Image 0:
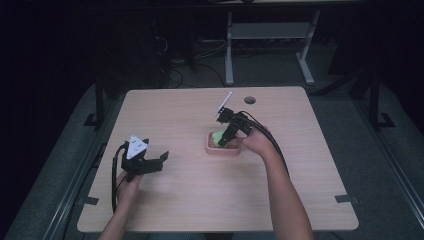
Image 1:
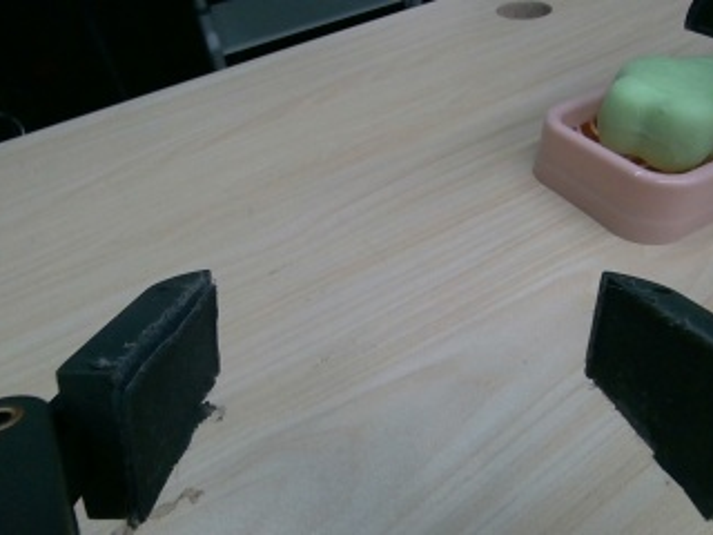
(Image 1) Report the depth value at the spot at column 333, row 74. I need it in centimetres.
38.3 centimetres
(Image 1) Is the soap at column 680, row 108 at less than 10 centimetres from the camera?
nope
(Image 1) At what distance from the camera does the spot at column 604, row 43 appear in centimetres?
36.9 centimetres
